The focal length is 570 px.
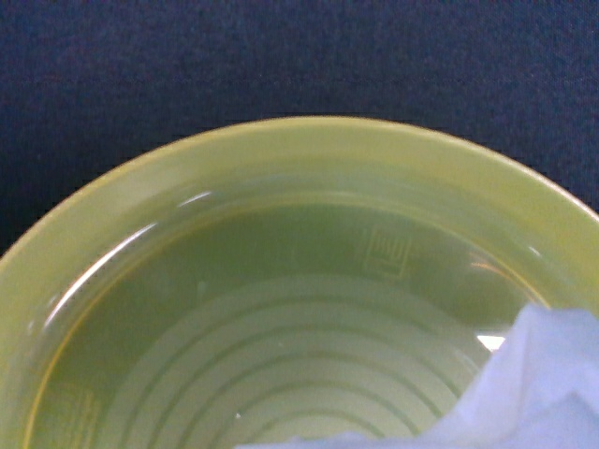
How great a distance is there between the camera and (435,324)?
144 millimetres

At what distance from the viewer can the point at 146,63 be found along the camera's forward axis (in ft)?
0.489

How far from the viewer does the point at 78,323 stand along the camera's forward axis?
0.145 metres

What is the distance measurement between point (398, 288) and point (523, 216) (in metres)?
0.034

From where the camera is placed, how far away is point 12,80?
150mm

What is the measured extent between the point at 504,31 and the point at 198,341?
0.111m

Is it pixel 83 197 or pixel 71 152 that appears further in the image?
pixel 71 152

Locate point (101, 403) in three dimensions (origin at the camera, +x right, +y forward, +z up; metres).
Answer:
(-0.051, 0.147, -0.046)

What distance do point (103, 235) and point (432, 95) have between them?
89 mm

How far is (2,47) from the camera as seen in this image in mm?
150

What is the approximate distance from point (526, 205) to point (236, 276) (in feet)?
0.236

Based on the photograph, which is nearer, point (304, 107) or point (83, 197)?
point (83, 197)

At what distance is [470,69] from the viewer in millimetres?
146

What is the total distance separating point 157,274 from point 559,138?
0.107 meters

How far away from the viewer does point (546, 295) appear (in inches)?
5.59

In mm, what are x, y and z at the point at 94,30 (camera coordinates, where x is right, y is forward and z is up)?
(-54, 150, 51)

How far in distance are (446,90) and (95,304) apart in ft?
0.344

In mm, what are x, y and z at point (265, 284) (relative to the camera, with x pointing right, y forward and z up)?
(-9, 146, -15)

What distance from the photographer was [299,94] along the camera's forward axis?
0.148m

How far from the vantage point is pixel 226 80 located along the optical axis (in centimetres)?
14.8
